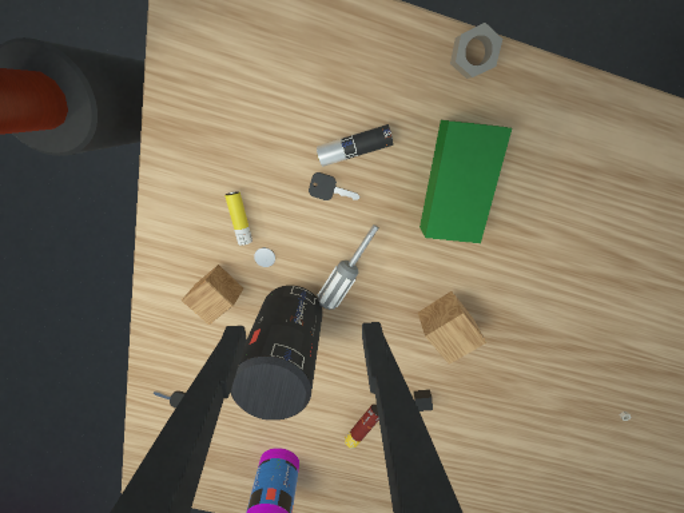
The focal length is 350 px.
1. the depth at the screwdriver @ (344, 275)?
About 0.346 m.
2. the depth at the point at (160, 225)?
About 0.354 m.
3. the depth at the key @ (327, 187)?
About 0.331 m.
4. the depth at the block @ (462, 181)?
About 0.300 m.
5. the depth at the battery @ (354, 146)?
About 0.302 m.
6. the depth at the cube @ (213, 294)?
About 0.342 m.
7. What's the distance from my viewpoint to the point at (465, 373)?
About 0.418 m.
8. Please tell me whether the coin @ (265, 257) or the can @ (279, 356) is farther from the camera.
The coin.
